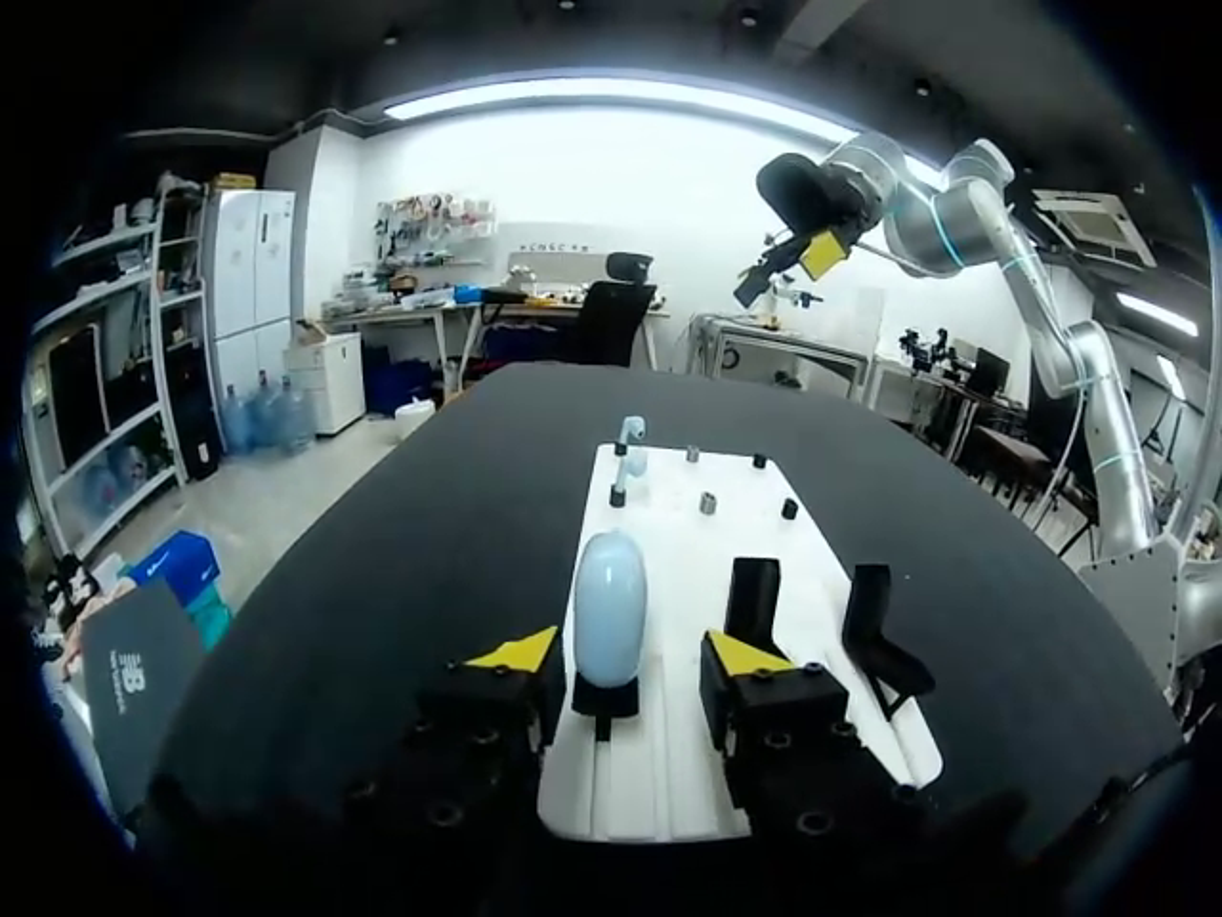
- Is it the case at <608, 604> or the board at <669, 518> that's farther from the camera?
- the board
